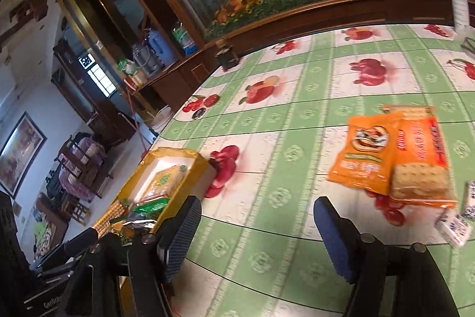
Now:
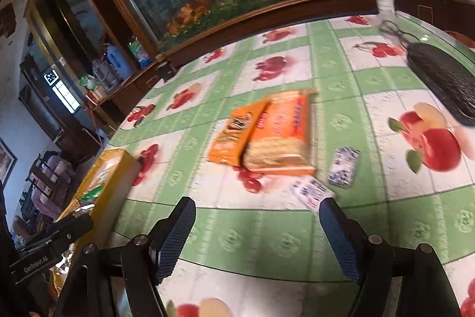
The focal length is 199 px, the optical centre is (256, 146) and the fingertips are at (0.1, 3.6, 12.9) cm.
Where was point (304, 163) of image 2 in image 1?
[449, 195]
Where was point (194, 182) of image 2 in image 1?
[311, 206]
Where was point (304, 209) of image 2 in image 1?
[444, 243]
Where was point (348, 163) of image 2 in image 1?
out of view
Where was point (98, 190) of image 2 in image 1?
[160, 203]
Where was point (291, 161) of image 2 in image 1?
[439, 193]
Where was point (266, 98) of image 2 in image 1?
[388, 110]
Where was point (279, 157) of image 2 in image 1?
[431, 188]
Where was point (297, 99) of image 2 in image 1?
[428, 119]
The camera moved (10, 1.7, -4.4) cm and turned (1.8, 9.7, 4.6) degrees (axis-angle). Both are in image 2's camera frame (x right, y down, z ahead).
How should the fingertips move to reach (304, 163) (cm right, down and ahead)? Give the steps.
Same point in image 1: (449, 195)
Lens distortion: too large to triangulate
Depth by eye ≈ 16.7 cm
Right of the camera = (x − centre x) × depth ÷ focal length = (304 − 256) × 16.7 ÷ 199 = 4.0 cm
Down from the camera = (y − centre y) × depth ÷ focal length = (163 − 146) × 16.7 ÷ 199 = 1.4 cm
Offset = (right, down, depth) − fingertips = (4.0, 1.4, 16.7) − (0.1, 3.6, 12.9) = (3.9, -2.2, 3.8) cm
Would the fingertips close on that exact spot? no
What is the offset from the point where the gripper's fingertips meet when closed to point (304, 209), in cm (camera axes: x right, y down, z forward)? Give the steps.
Same point in image 1: (444, 243)
Lens distortion: too large to triangulate
Depth by eye ≈ 15.4 cm
Right of the camera ≈ 4.0 cm
Down from the camera ≈ 5.1 cm
Offset = (right, down, depth) − fingertips = (4.0, 5.1, 15.4) − (0.1, 3.6, 12.9) = (3.9, 1.5, 2.5) cm
Would the fingertips close on that exact spot? no
